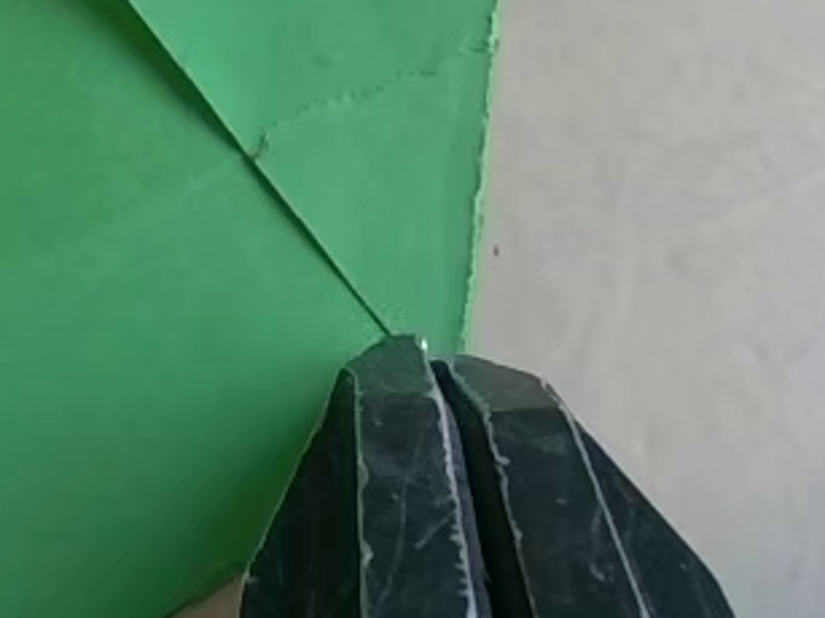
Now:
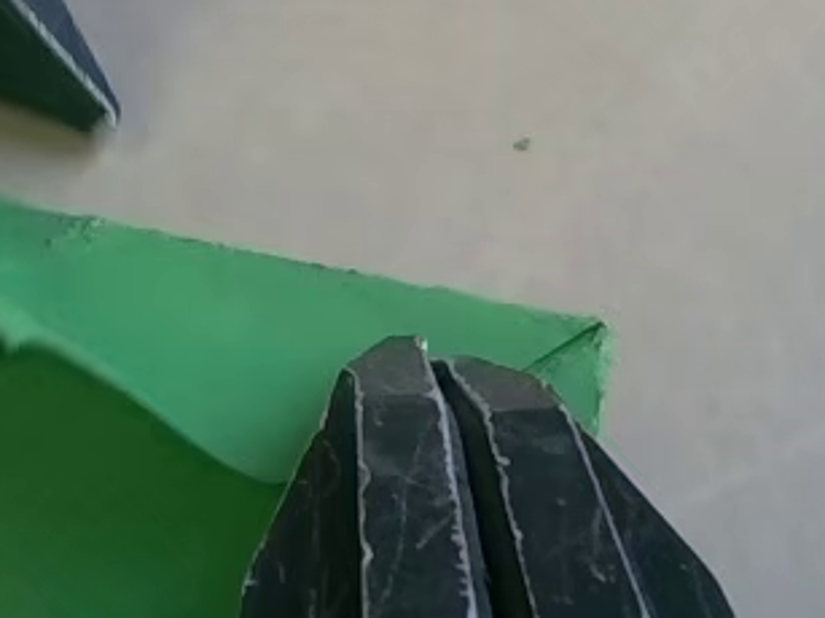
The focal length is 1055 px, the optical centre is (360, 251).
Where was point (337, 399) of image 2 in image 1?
on the gripper
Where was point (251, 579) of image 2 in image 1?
on the gripper
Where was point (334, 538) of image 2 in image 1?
on the gripper
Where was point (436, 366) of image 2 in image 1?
on the gripper
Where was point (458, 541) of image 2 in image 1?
on the gripper
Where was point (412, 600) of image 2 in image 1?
on the gripper
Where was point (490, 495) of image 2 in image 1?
on the gripper
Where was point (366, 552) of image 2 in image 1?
on the gripper
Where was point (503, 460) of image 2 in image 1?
on the gripper
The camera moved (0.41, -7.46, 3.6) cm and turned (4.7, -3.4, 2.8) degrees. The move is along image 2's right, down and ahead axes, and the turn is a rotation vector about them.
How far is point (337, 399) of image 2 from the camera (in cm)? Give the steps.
Same point in image 1: it moves with the camera, so can't triangulate
Depth by eye ~ 7.9 cm
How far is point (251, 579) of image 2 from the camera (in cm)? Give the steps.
Same point in image 1: it moves with the camera, so can't triangulate
Depth by eye ~ 7.0 cm
